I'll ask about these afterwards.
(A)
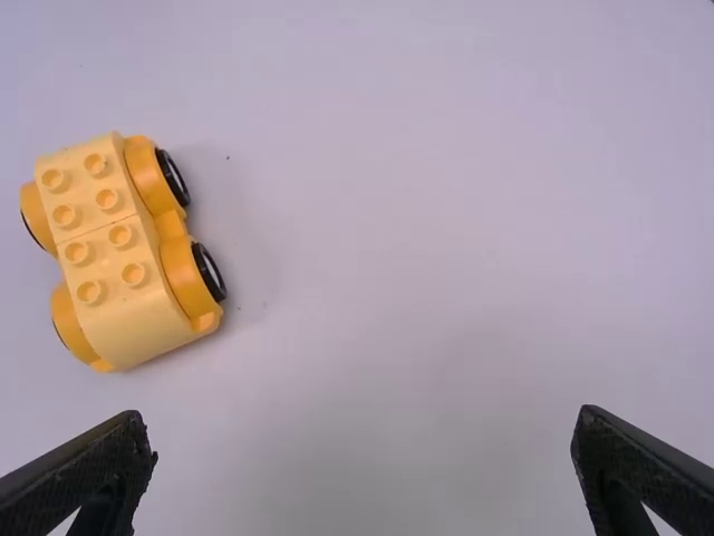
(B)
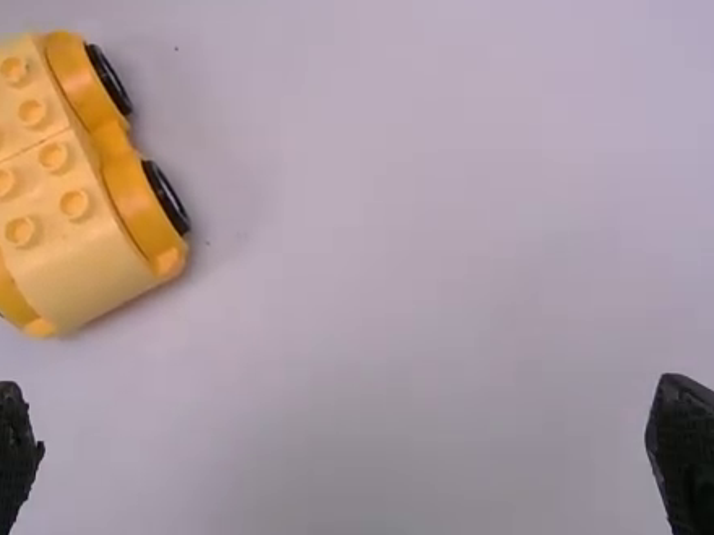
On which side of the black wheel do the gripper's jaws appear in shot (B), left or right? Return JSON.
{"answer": "right"}

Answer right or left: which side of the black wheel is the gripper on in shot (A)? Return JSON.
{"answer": "right"}

